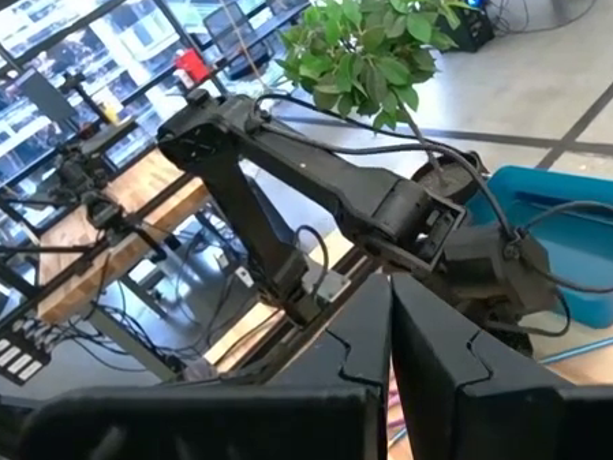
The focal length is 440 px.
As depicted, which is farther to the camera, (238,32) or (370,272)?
(238,32)

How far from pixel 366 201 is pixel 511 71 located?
304.5 cm

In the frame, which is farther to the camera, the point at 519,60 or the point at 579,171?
the point at 519,60

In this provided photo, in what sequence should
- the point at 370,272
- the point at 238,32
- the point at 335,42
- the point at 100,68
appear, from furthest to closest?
the point at 238,32 → the point at 100,68 → the point at 370,272 → the point at 335,42

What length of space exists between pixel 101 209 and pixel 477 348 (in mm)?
1533

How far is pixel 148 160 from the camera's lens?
2.429 metres

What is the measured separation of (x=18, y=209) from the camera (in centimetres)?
240.8

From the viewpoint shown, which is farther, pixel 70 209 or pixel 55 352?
pixel 70 209

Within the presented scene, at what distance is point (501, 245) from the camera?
348 millimetres

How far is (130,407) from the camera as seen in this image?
35 millimetres

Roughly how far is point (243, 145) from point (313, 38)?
17.0cm

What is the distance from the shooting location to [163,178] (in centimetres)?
195.1

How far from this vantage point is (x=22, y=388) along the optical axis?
1617 mm

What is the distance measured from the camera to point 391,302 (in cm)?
8.8

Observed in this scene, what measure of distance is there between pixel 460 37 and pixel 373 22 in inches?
135.02

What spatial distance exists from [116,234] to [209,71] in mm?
2897

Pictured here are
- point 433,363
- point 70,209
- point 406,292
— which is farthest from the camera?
point 70,209

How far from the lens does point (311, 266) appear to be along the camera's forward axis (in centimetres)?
80.3

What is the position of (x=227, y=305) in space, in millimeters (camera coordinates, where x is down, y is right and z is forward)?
(371, -384, 2256)

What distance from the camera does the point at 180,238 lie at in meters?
3.051

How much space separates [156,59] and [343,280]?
12.968 ft

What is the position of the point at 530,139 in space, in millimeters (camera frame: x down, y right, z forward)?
(-484, 1203, 2247)

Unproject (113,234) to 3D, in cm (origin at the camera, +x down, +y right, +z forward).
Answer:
(1.3, -66.2, 161.2)
